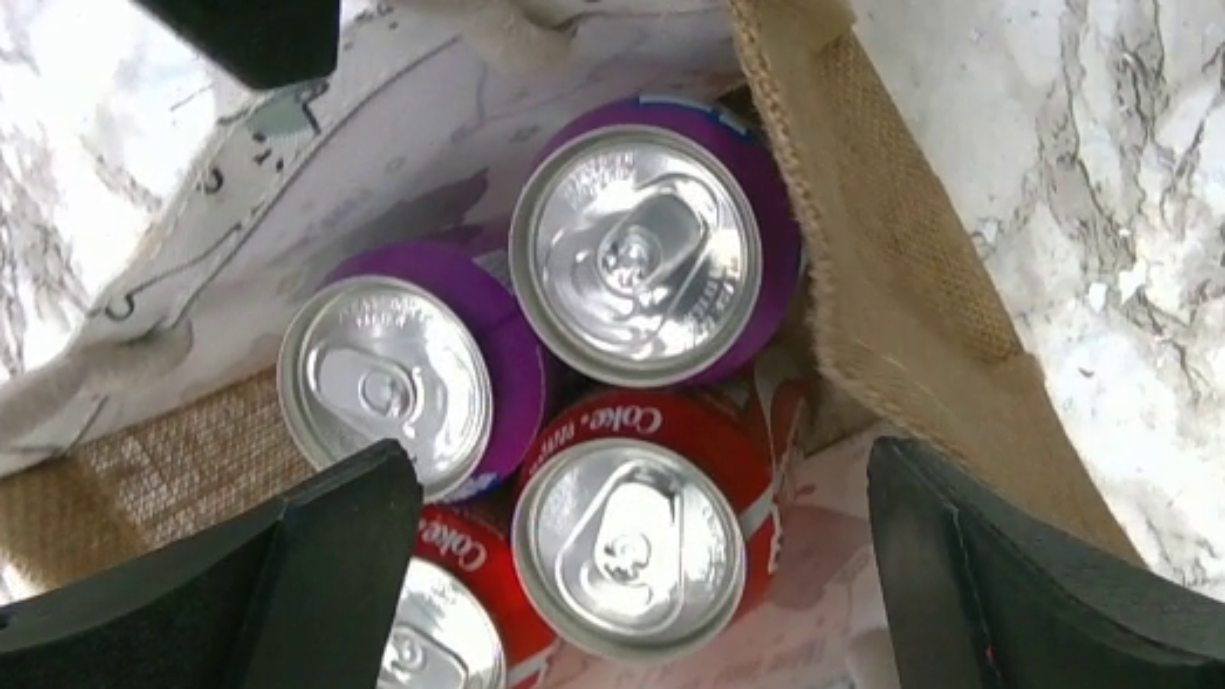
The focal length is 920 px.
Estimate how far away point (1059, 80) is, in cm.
27.1
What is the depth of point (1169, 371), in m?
0.282
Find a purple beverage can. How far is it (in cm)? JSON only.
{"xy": [654, 226], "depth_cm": 18.9}
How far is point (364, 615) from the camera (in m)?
0.125
